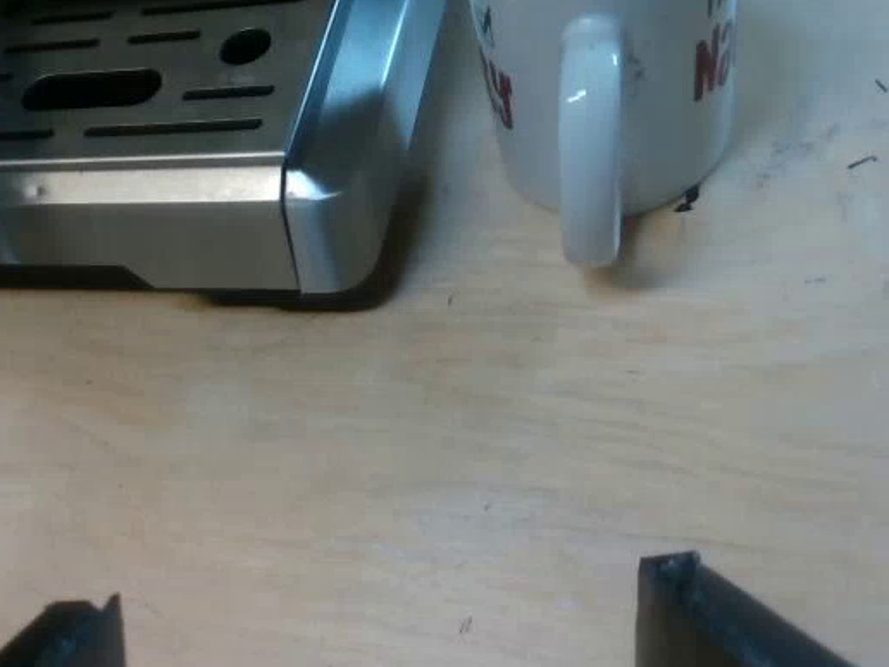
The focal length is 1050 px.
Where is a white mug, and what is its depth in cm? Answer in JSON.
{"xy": [614, 71], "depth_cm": 28.6}
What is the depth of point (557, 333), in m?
0.343
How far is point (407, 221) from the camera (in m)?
0.386
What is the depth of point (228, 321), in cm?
38.1
